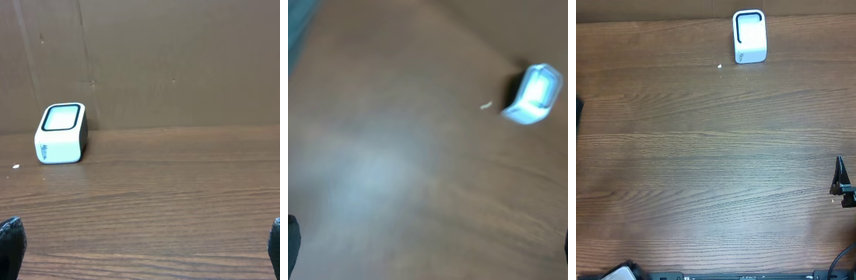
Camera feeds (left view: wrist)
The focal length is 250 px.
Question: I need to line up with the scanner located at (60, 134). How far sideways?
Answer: left: 6.6in

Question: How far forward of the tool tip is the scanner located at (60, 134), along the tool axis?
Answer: ~15.0in

